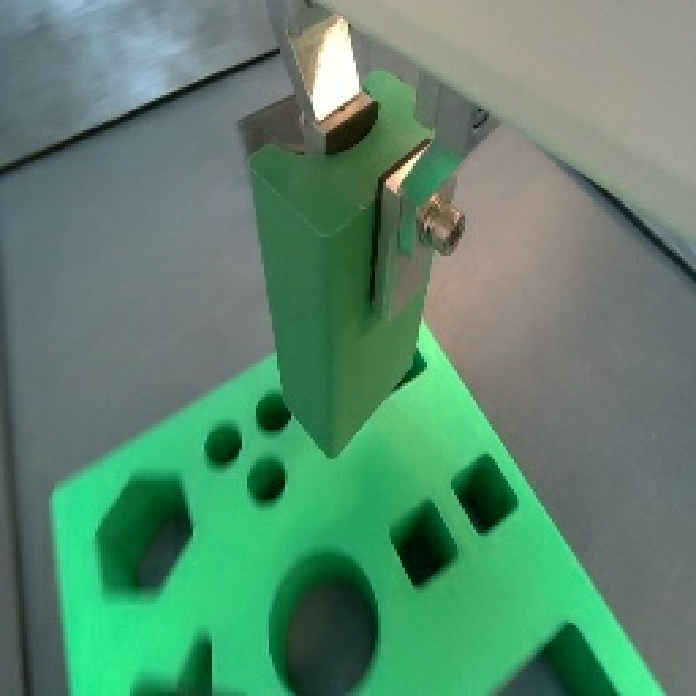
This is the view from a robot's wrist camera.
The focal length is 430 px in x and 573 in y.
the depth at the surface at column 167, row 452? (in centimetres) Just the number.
24.0
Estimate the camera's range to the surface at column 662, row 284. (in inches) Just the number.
13.3
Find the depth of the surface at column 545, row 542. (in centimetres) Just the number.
20.9
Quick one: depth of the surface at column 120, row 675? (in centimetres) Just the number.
19.2
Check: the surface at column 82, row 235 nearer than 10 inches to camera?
no
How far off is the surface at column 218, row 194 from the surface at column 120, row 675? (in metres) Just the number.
0.317
